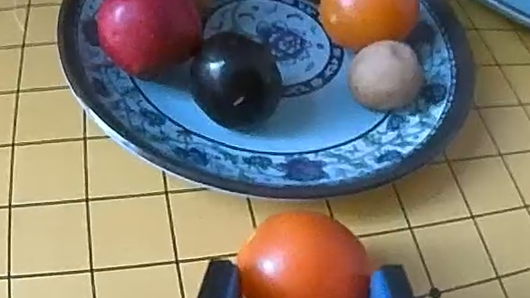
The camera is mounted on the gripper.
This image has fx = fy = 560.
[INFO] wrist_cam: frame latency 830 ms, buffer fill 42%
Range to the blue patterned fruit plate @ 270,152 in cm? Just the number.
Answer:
16.8
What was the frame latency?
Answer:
The frame latency was 830 ms.
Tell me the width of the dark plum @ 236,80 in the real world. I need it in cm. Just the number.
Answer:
2.8
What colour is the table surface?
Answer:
The table surface is yellow with dark grid lines.
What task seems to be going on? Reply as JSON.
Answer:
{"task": "moving a round orange-red item to or from a plate of fruit"}
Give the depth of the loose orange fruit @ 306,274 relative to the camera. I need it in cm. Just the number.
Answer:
11.8
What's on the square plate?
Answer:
The plate is round; it holds fruit.
